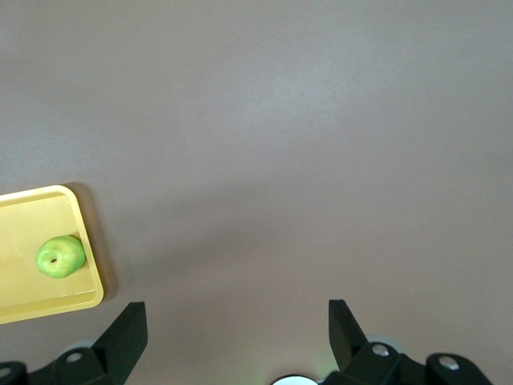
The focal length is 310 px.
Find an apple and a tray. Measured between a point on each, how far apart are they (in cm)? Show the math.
Apple: at (61, 256), depth ≈ 57.7 cm
Tray: at (36, 216), depth ≈ 63.1 cm
Gap across the image ≈ 11.2 cm
Depth gap = 63.1 - 57.7 = 5.4 cm
Straight-line distance = sqrt(gap across the image^2 + depth gap^2) = sqrt(11.2^2 + 5.4^2) = 12.4 cm
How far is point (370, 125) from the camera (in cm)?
60.5
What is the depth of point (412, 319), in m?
0.68
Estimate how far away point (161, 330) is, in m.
0.69
